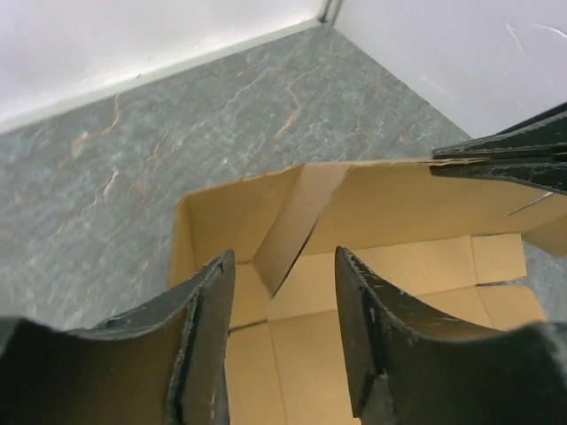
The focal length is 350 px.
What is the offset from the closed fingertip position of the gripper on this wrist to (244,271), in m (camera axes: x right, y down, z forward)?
(-0.042, 0.038, 0.192)

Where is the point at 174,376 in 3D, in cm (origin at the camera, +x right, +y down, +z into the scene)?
(-2.3, 3.4, 7.1)

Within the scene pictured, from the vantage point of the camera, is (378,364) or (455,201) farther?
(455,201)

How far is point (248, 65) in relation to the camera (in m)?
0.530

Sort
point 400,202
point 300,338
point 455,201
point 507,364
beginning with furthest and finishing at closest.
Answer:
point 300,338 → point 455,201 → point 400,202 → point 507,364

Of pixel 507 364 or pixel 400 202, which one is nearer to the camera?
pixel 507 364

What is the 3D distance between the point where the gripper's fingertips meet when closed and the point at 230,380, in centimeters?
20.3

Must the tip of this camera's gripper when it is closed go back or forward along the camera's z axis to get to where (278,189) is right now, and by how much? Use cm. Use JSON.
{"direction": "forward", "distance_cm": 4.4}

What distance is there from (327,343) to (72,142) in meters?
0.353

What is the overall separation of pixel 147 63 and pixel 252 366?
0.418 meters

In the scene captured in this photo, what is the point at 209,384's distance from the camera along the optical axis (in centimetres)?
10.1

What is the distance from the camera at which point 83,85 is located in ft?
1.417

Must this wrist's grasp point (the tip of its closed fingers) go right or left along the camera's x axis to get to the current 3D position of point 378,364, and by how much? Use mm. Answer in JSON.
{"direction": "right", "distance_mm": 23}

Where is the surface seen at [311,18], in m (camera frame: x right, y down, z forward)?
(0.043, -0.375, 0.663)

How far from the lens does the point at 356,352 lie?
103 millimetres

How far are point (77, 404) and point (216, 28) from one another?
576mm

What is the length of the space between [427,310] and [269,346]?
0.866 ft

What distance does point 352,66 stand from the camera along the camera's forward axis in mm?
596

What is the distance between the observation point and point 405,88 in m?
0.601

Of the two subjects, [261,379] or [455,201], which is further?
[261,379]

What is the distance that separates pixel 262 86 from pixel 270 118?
0.066 meters

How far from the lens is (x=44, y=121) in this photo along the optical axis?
0.391m

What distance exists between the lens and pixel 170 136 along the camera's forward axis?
42.3 centimetres

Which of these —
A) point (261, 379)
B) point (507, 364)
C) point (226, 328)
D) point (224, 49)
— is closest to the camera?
point (507, 364)

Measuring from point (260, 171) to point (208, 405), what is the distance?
345 millimetres

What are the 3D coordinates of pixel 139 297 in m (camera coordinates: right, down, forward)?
(-0.138, 0.078, 0.318)

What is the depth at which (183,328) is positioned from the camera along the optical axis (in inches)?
3.04
